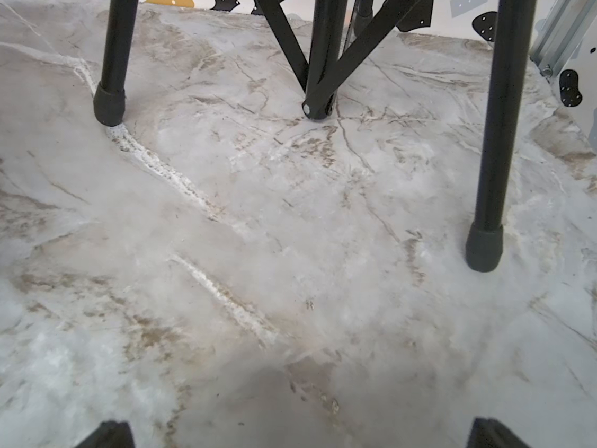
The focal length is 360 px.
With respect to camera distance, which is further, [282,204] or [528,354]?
[282,204]

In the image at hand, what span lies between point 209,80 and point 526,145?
25.4cm

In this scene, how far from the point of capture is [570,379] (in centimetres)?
16.8

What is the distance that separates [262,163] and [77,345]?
0.141 metres

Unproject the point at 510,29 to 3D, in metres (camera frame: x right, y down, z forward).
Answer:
(0.083, -0.070, 0.140)

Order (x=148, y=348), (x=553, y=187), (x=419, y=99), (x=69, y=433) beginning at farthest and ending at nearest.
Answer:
1. (x=419, y=99)
2. (x=553, y=187)
3. (x=148, y=348)
4. (x=69, y=433)

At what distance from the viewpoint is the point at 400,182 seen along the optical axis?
0.241 m

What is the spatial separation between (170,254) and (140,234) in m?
0.021

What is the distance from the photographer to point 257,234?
20.3cm

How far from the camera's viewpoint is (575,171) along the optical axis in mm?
264

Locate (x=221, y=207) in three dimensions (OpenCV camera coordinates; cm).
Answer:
(-4.5, -0.9, 21.3)

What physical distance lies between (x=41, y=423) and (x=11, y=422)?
11mm

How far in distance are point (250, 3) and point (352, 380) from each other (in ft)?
1.264

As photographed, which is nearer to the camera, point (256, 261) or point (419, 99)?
point (256, 261)

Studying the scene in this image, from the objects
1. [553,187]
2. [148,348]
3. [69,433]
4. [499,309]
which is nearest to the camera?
[69,433]

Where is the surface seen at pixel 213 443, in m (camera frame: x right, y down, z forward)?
(-0.034, 0.081, 0.139)

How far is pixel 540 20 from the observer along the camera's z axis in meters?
0.395

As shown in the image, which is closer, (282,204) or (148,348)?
(148,348)

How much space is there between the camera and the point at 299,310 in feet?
0.580

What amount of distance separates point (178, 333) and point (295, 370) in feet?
0.185

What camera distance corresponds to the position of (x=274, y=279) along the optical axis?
0.611ft

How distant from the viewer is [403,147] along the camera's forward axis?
26.3cm

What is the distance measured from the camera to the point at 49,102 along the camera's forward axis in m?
0.256
